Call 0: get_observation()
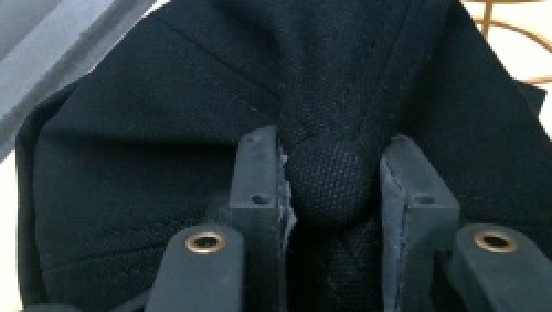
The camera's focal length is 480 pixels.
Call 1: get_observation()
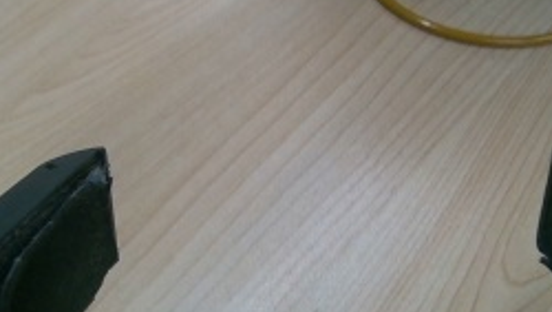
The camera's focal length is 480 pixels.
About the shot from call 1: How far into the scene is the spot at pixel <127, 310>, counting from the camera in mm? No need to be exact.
I'd estimate 201 mm.

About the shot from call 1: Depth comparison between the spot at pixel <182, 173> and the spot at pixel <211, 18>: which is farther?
I'd go with the spot at pixel <211, 18>.

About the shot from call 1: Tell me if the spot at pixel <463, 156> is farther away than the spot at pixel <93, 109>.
no

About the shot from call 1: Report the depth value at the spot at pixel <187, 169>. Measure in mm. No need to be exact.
226 mm or so.

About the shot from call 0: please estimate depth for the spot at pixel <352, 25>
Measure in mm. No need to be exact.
The depth is 129 mm.

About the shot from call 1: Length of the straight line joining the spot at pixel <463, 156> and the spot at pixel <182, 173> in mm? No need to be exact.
About 128 mm, straight-line.

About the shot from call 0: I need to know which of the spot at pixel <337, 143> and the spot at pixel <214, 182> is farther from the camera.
The spot at pixel <214, 182>, I'd say.

